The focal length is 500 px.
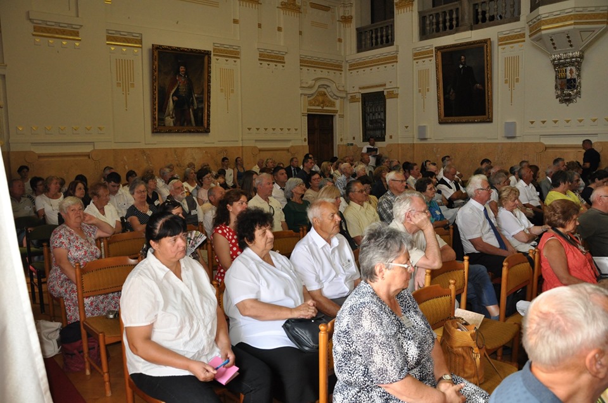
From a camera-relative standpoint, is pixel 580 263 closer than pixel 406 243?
No

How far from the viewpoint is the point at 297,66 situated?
1488 cm

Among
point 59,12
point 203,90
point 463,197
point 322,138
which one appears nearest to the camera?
point 463,197

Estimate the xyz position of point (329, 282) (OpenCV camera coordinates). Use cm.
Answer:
(19, 62, 381)

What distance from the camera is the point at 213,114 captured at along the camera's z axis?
13.1 m

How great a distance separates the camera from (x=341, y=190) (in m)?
9.82

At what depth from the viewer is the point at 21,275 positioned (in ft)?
3.94

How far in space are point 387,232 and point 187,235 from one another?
1.36 m

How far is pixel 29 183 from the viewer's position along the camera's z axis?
31.7 ft

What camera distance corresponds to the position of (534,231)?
18.4ft

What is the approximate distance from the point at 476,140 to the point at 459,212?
8586 mm

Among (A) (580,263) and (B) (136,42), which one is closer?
(A) (580,263)

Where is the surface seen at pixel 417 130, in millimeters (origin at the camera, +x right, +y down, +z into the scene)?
(3302, -2079, 14547)

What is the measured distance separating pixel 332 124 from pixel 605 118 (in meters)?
7.93

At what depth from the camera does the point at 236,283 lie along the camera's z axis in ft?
10.3

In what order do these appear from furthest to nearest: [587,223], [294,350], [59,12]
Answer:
1. [59,12]
2. [587,223]
3. [294,350]

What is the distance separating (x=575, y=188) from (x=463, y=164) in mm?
6480

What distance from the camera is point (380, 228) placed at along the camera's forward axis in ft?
8.76

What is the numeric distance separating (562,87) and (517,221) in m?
7.28

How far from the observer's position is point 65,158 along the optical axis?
35.4 feet

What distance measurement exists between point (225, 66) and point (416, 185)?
27.5ft

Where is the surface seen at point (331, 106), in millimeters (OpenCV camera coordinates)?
(883, -3044, 16047)

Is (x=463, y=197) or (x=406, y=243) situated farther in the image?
(x=463, y=197)
